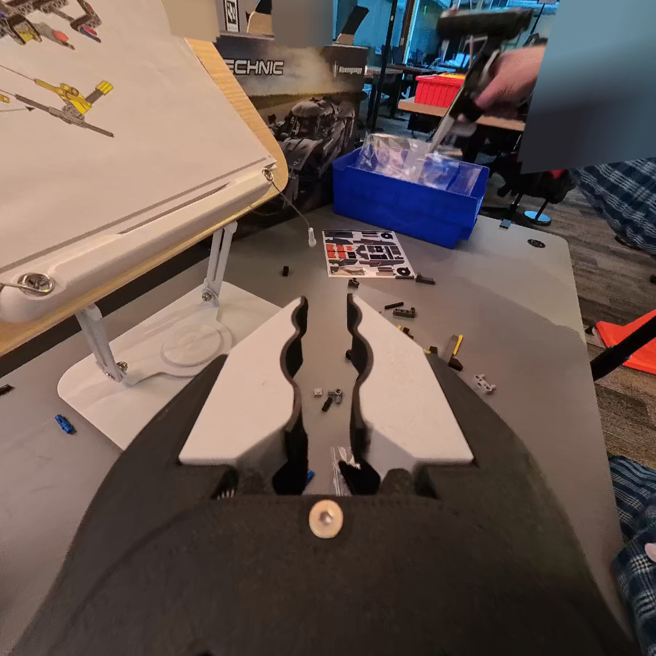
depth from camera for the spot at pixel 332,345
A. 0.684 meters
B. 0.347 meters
B.
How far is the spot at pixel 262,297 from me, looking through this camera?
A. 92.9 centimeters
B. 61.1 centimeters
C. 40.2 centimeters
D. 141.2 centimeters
C.
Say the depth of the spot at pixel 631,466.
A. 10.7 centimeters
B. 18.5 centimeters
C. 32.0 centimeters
C.
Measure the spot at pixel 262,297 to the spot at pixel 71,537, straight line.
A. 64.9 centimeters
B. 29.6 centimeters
B.
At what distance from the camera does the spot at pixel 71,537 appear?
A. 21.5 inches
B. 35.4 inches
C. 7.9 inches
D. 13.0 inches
C.
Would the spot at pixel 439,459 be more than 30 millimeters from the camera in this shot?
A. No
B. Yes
B.
